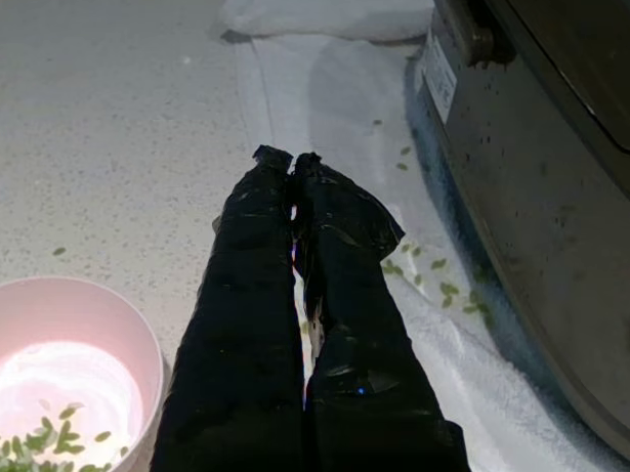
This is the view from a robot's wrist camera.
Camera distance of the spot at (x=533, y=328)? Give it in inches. Roughly 13.0 inches from the viewpoint.
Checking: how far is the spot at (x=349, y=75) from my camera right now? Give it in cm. It's about 53.2 centimetres away.
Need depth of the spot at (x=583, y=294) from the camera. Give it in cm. Depth: 29.1 centimetres.
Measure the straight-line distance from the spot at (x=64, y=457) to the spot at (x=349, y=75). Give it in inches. Just about 14.1 inches.
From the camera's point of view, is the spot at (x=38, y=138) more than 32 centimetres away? yep
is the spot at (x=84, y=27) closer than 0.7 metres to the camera yep
